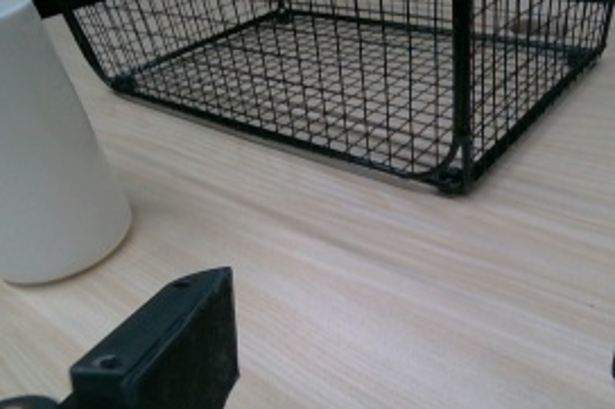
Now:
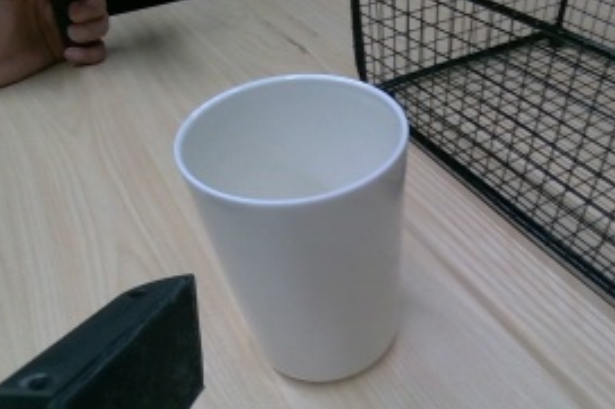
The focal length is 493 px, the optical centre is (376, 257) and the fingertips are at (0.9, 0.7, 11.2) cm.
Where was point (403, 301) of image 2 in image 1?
[139, 208]
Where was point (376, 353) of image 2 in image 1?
[112, 243]
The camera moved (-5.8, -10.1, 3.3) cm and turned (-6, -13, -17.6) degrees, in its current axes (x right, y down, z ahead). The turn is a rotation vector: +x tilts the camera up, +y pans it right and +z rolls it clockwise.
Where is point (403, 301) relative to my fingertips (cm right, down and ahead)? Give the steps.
Match in image 1: (139, 208)
Lens distortion: small
Corrected for the turn = (139, 208) rotated by (6, 13, 17.6) degrees = (292, 111)
Shift in y = 111 − 301 = -190 px
Pixels from centre = 111 − 257 = -146 px
Depth = (focal length × move down − pixels from centre × move ahead) / shift = (493 × (-10.1) − (-146) × 3.3) / (-190) = (-4979.3 − (-481.8)) / (-190) = -4497.5 / (-190) = 23.7 cm
Right of the camera = (x − centre x) × depth / focal length = (403 − 376) × 23.7 / 493 = 1.3 cm
Down from the camera = (y − centre y) × depth / focal length = (301 − 257) × 23.7 / 493 = 2.1 cm
Offset = (right, down, depth) − fingertips = (1.3, 2.1, 23.7) − (0.9, 0.7, 11.2) = (0.4, 1.4, 12.5) cm
Between the fingers? no
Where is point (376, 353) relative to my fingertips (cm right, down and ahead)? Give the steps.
Match in image 1: (112, 243)
Lens distortion: small
Corrected for the turn = (112, 243) rotated by (6, 13, 17.6) degrees = (260, 137)
Shift in y = 137 − 353 = -216 px
Pixels from centre = 137 − 257 = -120 px
Depth = (focal length × move down − pixels from centre × move ahead) / shift = (493 × (-10.1) − (-120) × 3.3) / (-216) = (-4979.3 − (-396)) / (-216) = -4583.3 / (-216) = 21.2 cm
Right of the camera = (x − centre x) × depth / focal length = (376 − 376) × 21.2 / 493 = 0.0 cm
Down from the camera = (y − centre y) × depth / focal length = (353 − 257) × 21.2 / 493 = 4.1 cm
Offset = (right, down, depth) − fingertips = (0.0, 4.1, 21.2) − (0.9, 0.7, 11.2) = (-0.9, 3.4, 10.0) cm
Between the fingers? no
